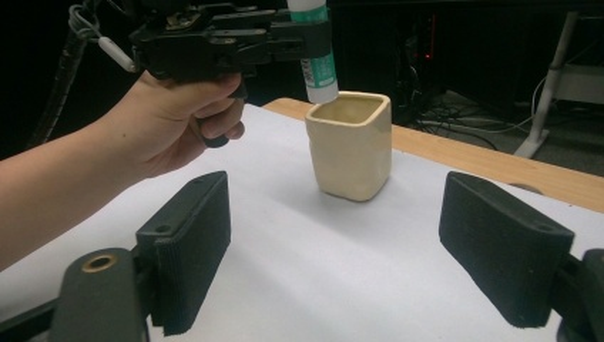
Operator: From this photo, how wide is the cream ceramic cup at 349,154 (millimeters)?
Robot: To fit around the cream ceramic cup at 349,154, the fingers should spread 93mm.
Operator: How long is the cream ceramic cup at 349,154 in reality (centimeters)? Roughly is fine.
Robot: The maximum extent of the cream ceramic cup at 349,154 is roughly 13cm.
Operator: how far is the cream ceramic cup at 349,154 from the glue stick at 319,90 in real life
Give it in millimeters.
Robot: Taking depth into account, the glue stick at 319,90 and the cream ceramic cup at 349,154 are 109mm apart.
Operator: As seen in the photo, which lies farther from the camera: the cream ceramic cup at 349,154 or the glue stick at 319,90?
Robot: Of the cream ceramic cup at 349,154 and the glue stick at 319,90, the one with the larger depth is the cream ceramic cup.
